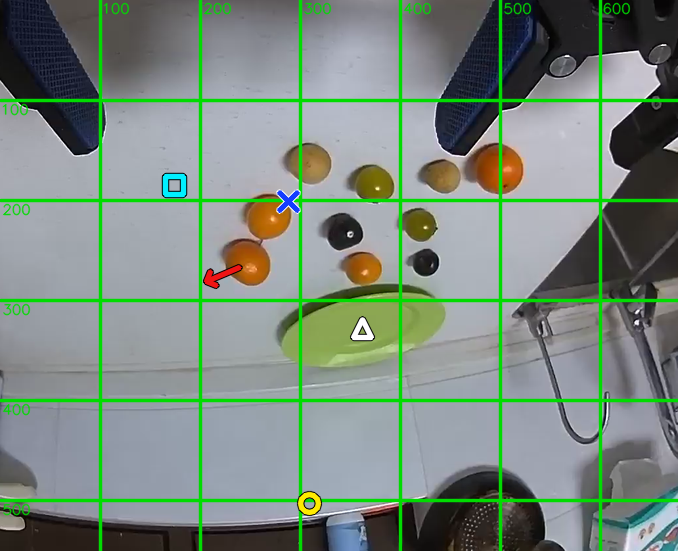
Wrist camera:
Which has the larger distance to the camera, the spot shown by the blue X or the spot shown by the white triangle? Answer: The spot shown by the white triangle.
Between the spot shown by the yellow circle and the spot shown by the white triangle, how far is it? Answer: 27.3 cm.
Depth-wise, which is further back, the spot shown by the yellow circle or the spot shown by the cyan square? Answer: The spot shown by the yellow circle.
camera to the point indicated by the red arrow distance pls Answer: 40.1 cm.
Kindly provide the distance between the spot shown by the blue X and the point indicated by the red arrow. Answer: 14.0 cm.
